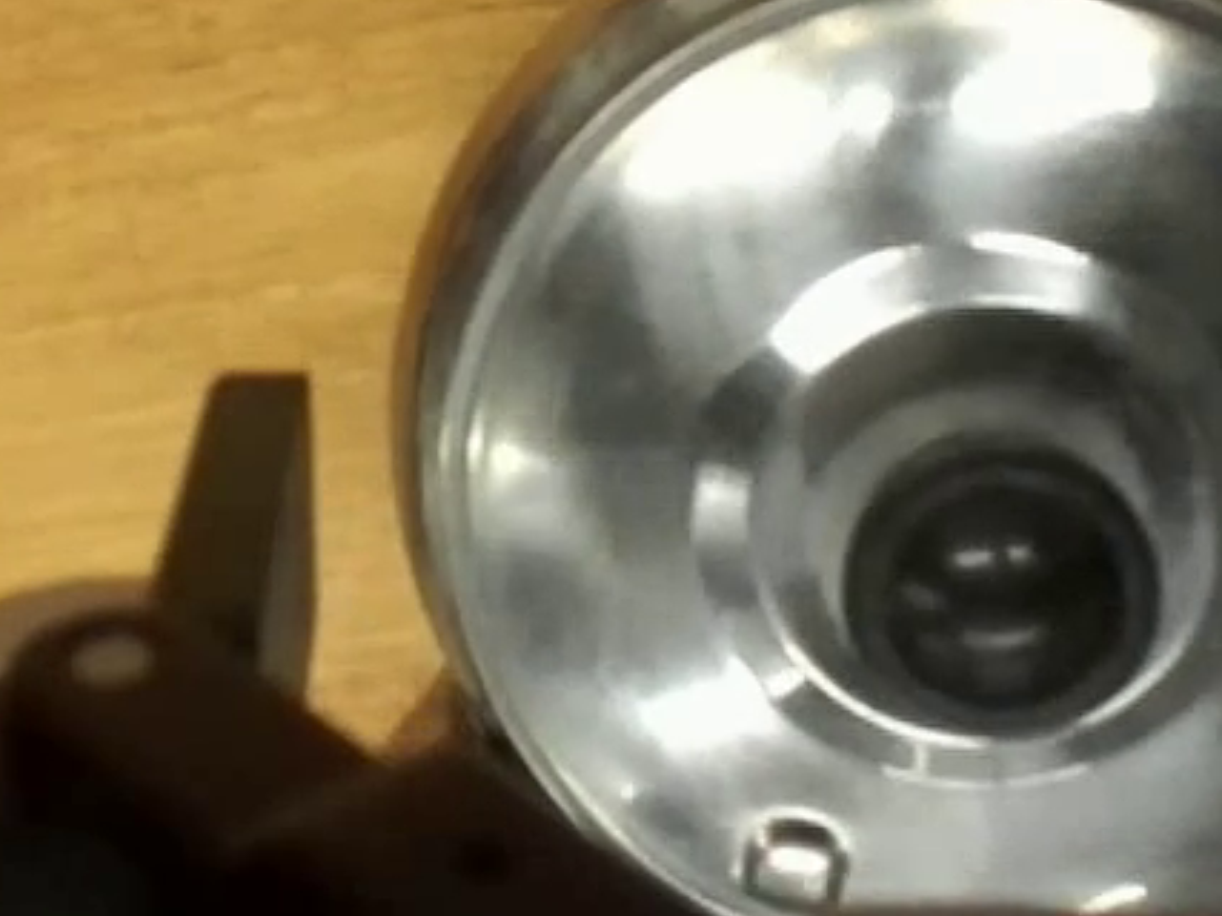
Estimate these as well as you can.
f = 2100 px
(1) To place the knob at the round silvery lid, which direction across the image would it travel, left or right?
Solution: left
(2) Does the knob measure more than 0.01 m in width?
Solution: yes
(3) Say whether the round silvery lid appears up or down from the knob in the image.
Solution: up
